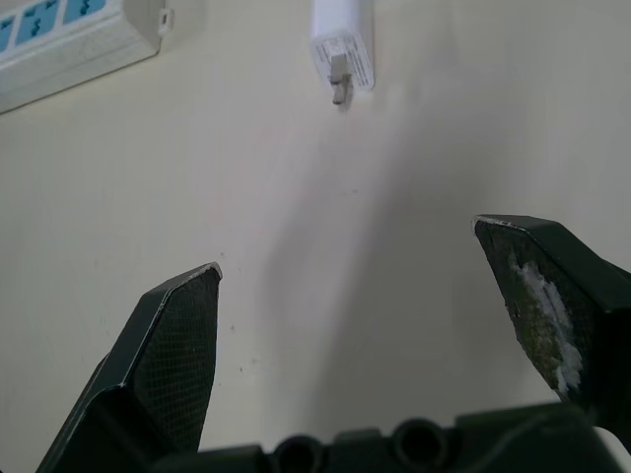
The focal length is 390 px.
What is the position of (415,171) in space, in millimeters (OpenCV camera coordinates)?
(40, -25, 149)

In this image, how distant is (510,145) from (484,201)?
23 millimetres

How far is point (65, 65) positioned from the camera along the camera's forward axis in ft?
0.728

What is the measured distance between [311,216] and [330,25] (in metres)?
0.074

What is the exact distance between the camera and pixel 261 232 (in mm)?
165

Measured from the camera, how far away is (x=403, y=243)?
0.465 ft

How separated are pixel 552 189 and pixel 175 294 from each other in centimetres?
12.1

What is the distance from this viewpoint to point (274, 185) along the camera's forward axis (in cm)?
16.9

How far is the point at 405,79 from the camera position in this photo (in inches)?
6.35

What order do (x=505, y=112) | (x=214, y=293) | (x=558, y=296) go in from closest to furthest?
(x=558, y=296) → (x=214, y=293) → (x=505, y=112)

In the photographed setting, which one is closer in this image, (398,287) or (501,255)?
(501,255)

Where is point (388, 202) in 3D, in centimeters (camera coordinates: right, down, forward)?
(2.9, -1.3, 14.9)

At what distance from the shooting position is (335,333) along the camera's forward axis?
0.462 feet

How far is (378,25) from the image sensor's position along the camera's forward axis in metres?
0.172

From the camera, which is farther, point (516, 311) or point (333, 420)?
point (333, 420)

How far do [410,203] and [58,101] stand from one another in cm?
22.1

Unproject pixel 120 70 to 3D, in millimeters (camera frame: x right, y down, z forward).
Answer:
(-111, -97, 225)

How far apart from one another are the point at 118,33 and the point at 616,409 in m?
0.249

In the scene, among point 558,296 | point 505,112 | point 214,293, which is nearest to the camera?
point 558,296

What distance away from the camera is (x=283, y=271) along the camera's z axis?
15.6 centimetres

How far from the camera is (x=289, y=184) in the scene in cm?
16.7

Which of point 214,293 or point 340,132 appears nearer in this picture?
point 214,293
